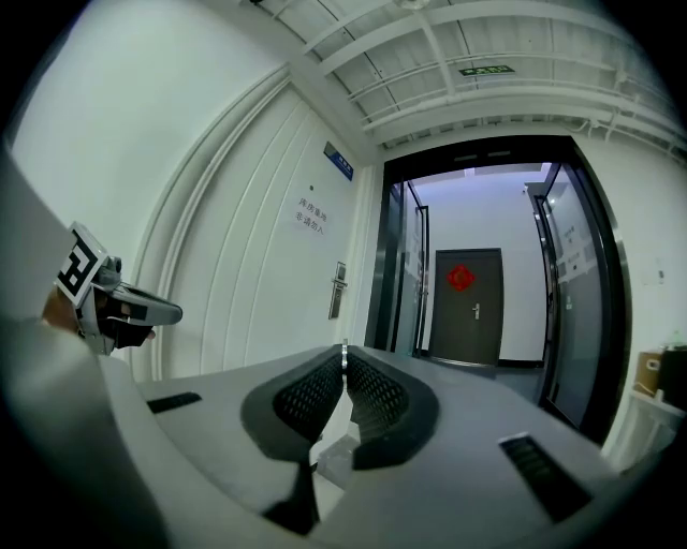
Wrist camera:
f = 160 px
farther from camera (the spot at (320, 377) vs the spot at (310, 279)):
The spot at (310, 279)
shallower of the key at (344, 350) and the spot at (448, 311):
The key at (344, 350)
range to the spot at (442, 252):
316.8 cm
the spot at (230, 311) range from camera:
46.3 cm
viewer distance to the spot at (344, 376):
9.8 cm
